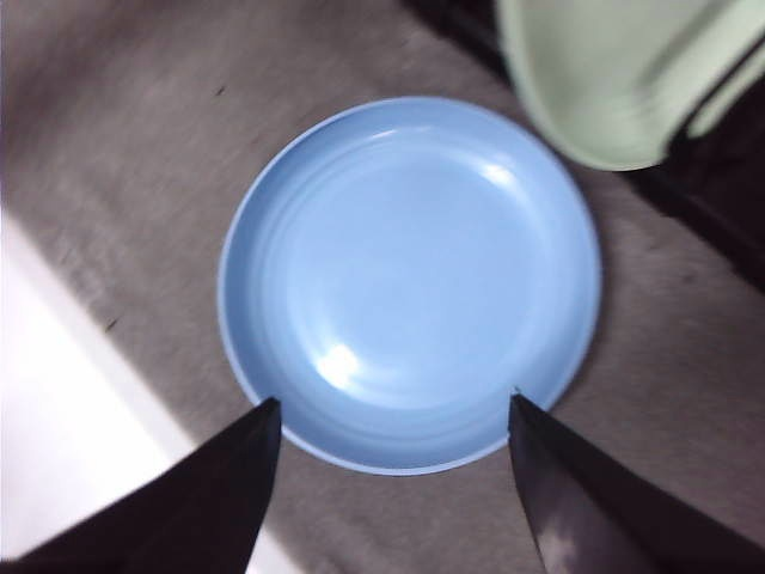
The approach-axis offset between the TCP and the blue plate located at (410, 275) is 18.2 cm.
Laterally, the blue plate located at (410, 275) lies away from the gripper tips by 1.0 cm to the right.
